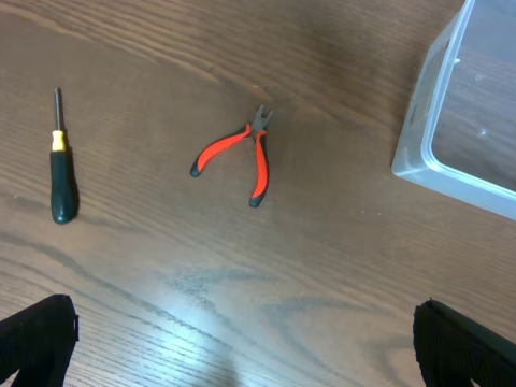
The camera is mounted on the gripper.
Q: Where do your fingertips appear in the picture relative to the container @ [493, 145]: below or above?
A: Below
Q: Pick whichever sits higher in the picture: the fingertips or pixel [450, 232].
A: Pixel [450, 232]
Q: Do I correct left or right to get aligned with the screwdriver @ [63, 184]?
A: Left
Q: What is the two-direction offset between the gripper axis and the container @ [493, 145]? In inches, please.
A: Right by 10.8 in, down by 1.9 in
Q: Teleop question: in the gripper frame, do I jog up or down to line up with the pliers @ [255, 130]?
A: Down
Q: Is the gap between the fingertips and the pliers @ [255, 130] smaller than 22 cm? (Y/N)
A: N
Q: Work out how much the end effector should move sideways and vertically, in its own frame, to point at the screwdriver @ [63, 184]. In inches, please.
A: Left by 7.4 in, down by 3.0 in
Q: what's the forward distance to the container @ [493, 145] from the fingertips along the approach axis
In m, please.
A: 0.296 m
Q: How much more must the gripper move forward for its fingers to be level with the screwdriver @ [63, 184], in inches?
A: 10.1 in
